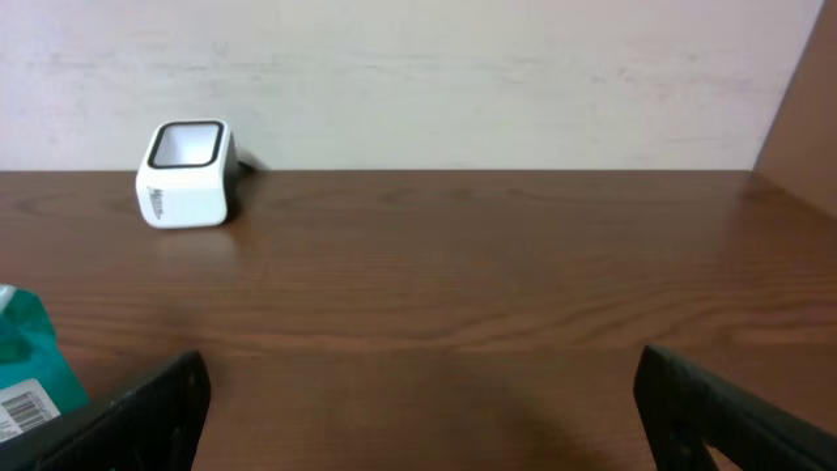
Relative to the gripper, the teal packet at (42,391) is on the left.
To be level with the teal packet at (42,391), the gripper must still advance 0.066 m.
